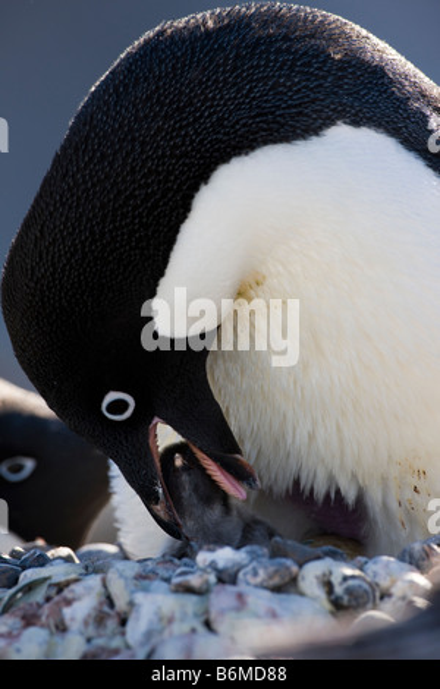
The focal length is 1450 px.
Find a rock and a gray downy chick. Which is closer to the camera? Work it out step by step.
Rock: at (263, 617), depth ≈ 60.8 cm
Gray downy chick: at (207, 503), depth ≈ 79.9 cm
Depths: 60.8 < 79.9
Answer: rock
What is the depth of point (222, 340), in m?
0.830
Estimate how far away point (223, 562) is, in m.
0.651
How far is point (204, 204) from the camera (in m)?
0.765
